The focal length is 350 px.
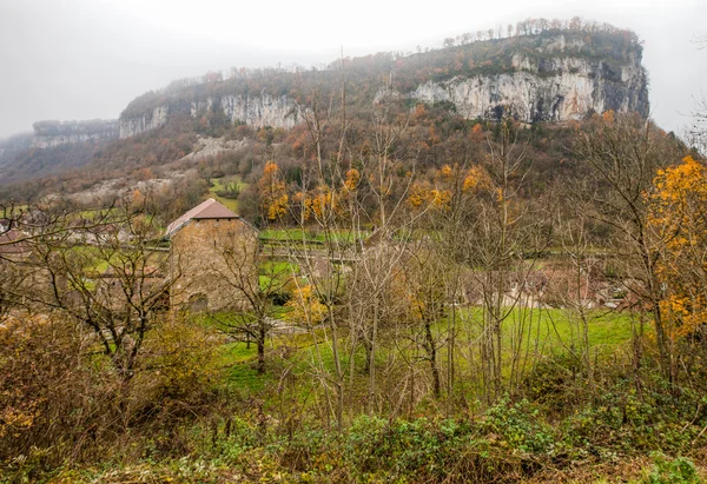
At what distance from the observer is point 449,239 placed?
7348 mm

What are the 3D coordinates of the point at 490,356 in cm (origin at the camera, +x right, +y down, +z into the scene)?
(274, 228, 709)

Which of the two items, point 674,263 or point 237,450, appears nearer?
point 237,450

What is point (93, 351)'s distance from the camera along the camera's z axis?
31.5ft

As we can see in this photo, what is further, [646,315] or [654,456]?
[646,315]

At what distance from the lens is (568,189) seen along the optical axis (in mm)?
8906

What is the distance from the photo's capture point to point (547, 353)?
12.2 m

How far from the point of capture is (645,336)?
11789mm

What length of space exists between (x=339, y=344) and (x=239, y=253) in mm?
10410

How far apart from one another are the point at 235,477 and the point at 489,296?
4.70 meters

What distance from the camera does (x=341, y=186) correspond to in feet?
17.5

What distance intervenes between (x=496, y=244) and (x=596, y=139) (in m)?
3.45

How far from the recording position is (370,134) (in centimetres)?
536

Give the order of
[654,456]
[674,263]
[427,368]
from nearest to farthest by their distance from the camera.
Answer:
1. [654,456]
2. [674,263]
3. [427,368]

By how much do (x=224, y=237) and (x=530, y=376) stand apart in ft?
66.7

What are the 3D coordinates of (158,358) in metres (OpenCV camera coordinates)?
(-5.68, 3.40, 10.34)

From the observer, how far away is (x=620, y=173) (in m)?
6.52

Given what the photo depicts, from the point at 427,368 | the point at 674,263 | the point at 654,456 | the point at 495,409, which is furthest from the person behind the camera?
the point at 427,368

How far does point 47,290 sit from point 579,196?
15.6m

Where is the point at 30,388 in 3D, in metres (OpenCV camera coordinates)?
(-5.19, 2.34, 5.69)

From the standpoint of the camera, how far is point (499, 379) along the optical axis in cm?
662

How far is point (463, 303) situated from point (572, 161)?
22.2m

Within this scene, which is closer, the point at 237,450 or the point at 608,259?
the point at 237,450
